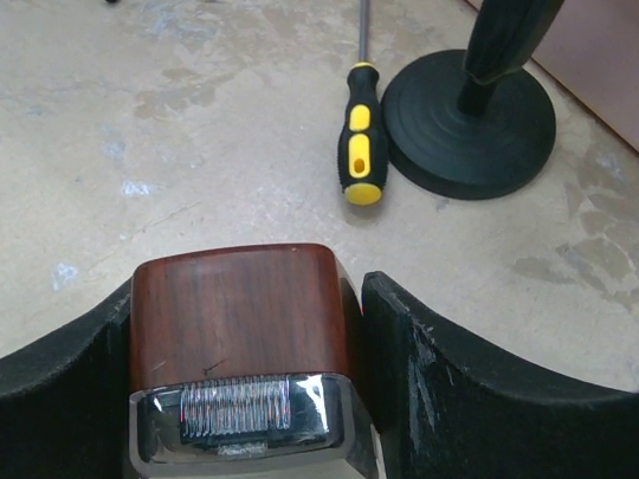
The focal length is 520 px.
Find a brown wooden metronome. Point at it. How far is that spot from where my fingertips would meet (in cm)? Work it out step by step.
Where the fingertips would meet: at (264, 280), depth ≈ 15.0 cm
Brown wooden metronome: at (247, 380), depth ≈ 8.3 cm
Forward = object depth - fingertip depth = 8.3 - 15.0 = -6.7 cm
Right of the fingertips ≈ -0.2 cm
Down from the fingertips ≈ 0.9 cm
Straight-line distance = sqrt(forward^2 + right^2 + down^2) = sqrt((-6.7)^2 + (-0.2)^2 + 0.9^2) = 6.8 cm
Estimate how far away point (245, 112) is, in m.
0.351
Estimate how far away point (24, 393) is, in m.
0.064
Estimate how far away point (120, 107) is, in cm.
36.2
